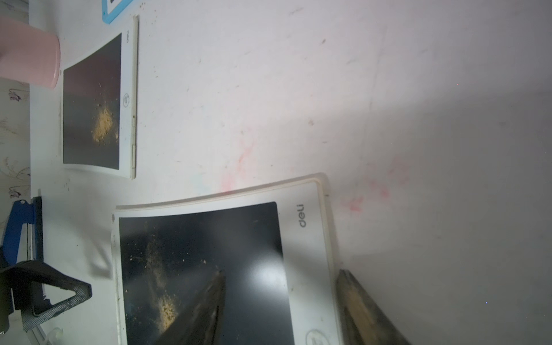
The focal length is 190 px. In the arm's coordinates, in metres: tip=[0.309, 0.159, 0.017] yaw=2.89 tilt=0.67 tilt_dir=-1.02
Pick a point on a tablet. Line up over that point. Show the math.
Tablet: pixel (98, 104)
Where the gripper would land: (289, 269)
Error right in the picture ≈ -0.246 m
Error up in the picture ≈ 0.119 m
Picture right, in the arm's axes = (cos(yaw), sin(yaw)) = (cos(2.89), sin(2.89)) = (-0.969, 0.249)
Picture up, in the arm's axes = (-sin(yaw), cos(yaw)) = (-0.249, -0.969)
Move = error right · picture right + error up · picture up = -0.246 · (-0.969, 0.249) + 0.119 · (-0.249, -0.969) = (0.209, -0.177) m
Goal = tip + move = (0.309, 0.159) + (0.209, -0.177) = (0.518, -0.018) m
Length of the move = √(0.209² + (-0.177)²) = 0.274 m
Lined up to begin with (within 0.02 m)? 0.274 ≥ 0.02, so no
